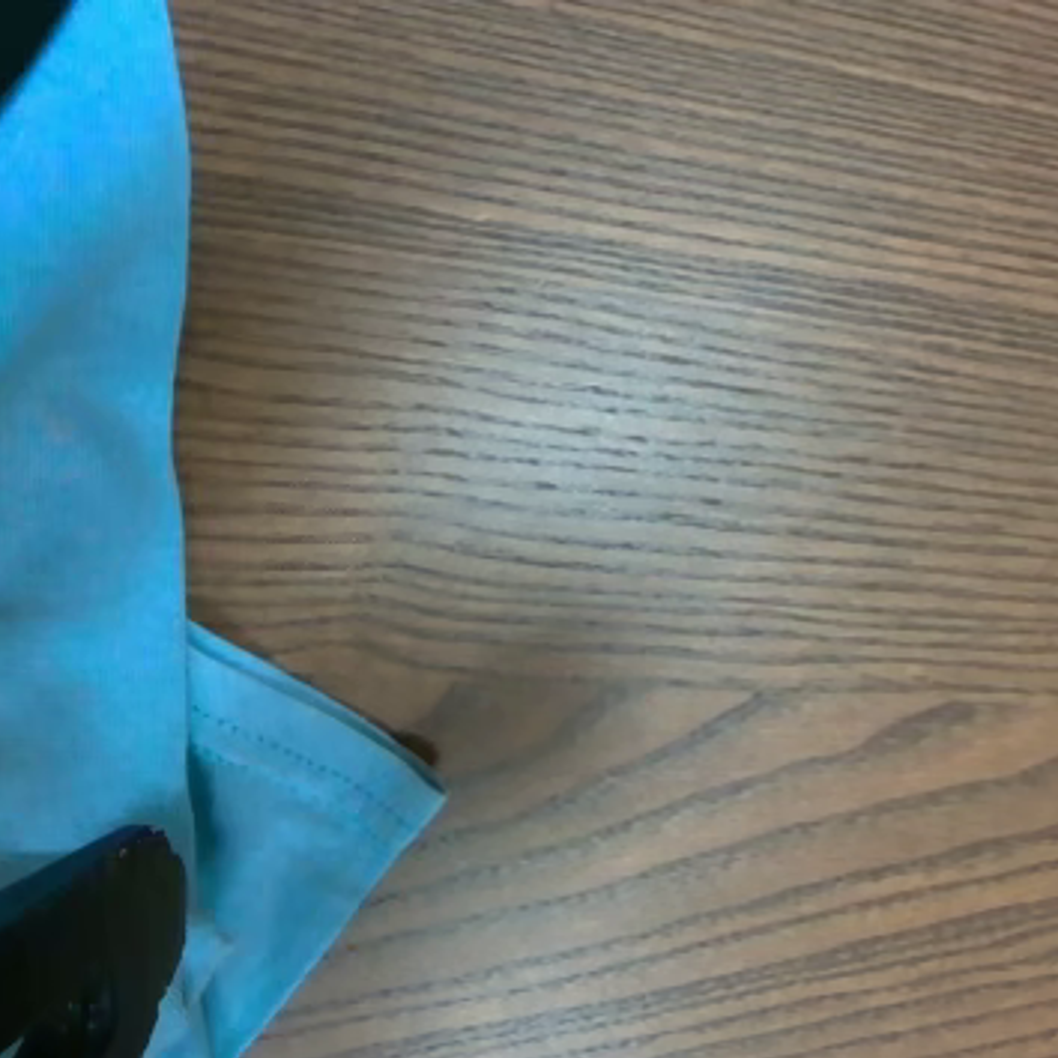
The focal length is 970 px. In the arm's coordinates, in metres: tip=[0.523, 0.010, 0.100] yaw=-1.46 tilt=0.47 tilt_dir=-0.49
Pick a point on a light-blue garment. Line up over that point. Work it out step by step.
Light-blue garment: at (19, 712)
Where the gripper would land: (501, 669)
Error right in the image ≈ -0.083 m
Error up in the image ≈ -0.002 m
Image right, in the arm's axes = (cos(yaw), sin(yaw)) = (cos(-1.46), sin(-1.46)) = (0.111, -0.994)
Image up, in the arm's axes = (-sin(yaw), cos(yaw)) = (0.994, 0.111)
Move = error right × image right + error up × image up = -0.083 × (0.111, -0.994) + (-0.002) × (0.994, 0.111) = (-0.011, 0.082) m
Target = tip + move = (0.523, 0.010) + (-0.011, 0.082) = (0.512, 0.092) m
Distance to move = √((-0.011)² + 0.082²) = 0.083 m
Lined up before the move (within 0.02 m)? 0.083 ≥ 0.02, so no
